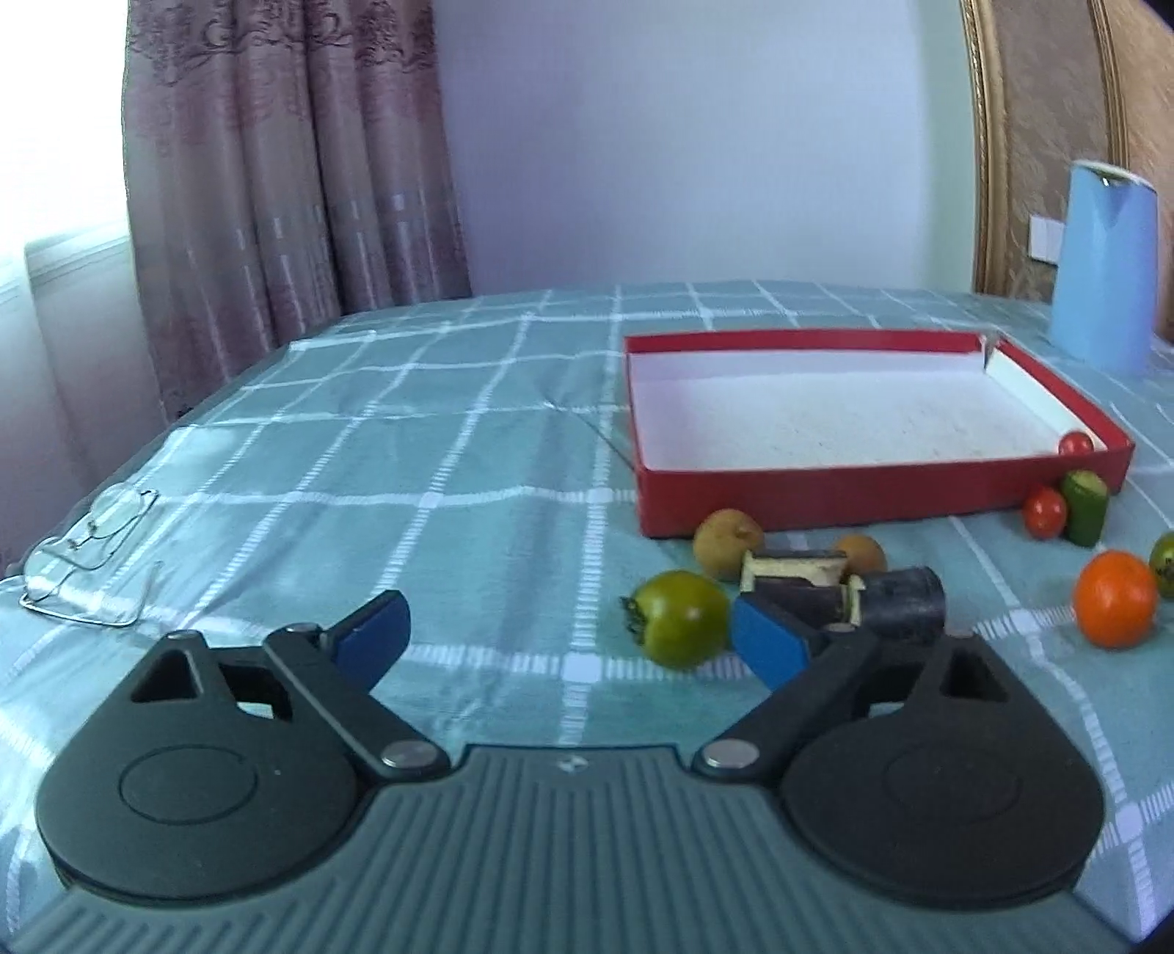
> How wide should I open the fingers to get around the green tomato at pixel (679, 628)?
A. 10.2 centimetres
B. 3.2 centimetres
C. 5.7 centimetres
B. 3.2 centimetres
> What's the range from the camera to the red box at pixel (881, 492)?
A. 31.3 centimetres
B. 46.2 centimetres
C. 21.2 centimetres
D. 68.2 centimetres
C. 21.2 centimetres
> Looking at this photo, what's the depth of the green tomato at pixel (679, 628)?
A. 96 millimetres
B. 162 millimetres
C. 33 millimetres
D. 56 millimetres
B. 162 millimetres
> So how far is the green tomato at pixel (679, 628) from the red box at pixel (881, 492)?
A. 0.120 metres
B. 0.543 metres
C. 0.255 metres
A. 0.120 metres
